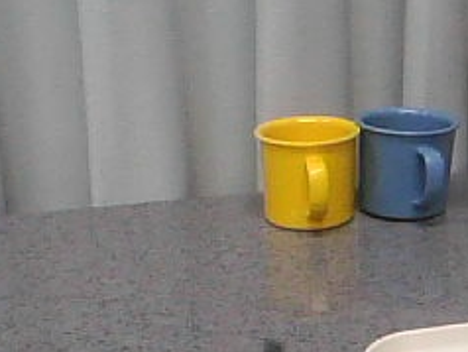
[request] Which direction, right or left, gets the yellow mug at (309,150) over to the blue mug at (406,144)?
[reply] right
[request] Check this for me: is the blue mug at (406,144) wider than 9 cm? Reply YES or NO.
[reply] NO
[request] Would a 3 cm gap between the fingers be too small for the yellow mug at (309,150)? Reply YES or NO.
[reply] YES
